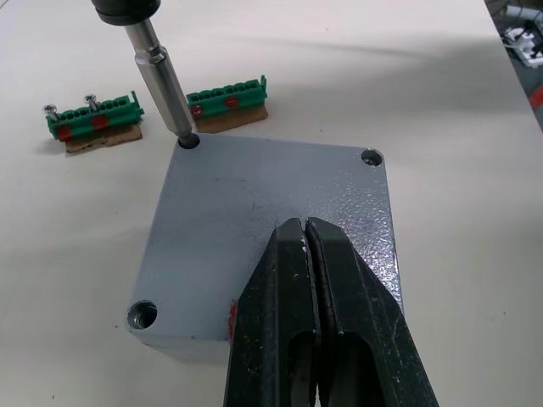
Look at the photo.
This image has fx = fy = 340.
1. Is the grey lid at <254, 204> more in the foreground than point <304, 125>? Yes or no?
yes
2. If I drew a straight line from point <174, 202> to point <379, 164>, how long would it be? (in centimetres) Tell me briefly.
Straight-line distance, point <174, 202> to point <379, 164>: 7.3 cm.
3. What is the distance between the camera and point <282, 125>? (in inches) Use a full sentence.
Point <282, 125> appears at a camera distance of 7.5 in.
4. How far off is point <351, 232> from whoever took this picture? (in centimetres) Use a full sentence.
The estimated depth of point <351, 232> from the camera is 10.3 cm.
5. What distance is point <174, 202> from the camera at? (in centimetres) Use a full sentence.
The camera sees point <174, 202> at a depth of 10.6 cm.
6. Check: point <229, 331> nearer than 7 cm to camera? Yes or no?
no
